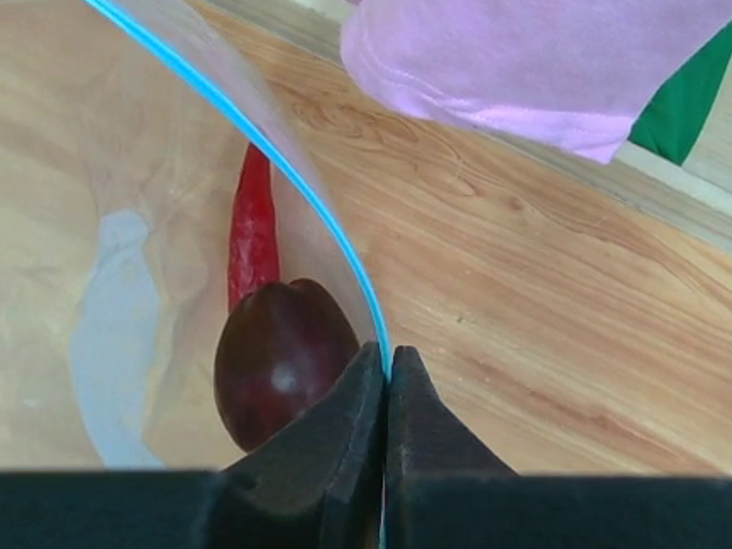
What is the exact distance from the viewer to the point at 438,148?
0.436m

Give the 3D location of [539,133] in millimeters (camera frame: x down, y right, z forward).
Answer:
(-51, 62, 231)

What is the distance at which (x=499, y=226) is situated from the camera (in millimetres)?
440

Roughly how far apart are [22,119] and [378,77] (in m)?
0.250

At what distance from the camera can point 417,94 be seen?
23.0 cm

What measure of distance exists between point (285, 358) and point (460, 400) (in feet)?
0.526

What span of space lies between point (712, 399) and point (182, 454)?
1.205 feet

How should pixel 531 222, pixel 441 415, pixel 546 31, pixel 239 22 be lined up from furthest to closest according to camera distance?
pixel 531 222 > pixel 239 22 > pixel 546 31 > pixel 441 415

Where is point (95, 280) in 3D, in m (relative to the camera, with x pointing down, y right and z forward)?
(0.003, -0.152, 0.384)

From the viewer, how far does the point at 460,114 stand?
0.754ft

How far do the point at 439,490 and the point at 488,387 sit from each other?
40.7 cm

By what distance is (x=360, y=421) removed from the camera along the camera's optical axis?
98 mm

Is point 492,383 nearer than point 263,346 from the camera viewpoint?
No

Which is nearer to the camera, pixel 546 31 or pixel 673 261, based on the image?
pixel 546 31

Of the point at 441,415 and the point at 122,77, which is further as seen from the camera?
the point at 122,77

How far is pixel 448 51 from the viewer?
20.3cm

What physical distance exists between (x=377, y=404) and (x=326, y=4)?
320mm

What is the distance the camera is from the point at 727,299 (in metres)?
0.474

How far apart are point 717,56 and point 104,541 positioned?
0.550 metres

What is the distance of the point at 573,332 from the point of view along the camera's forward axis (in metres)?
0.444

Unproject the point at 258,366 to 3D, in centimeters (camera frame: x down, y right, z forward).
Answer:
(4.2, -4.8, 30.2)

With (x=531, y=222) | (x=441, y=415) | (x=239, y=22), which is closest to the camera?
(x=441, y=415)

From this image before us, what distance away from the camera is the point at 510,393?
0.430 meters
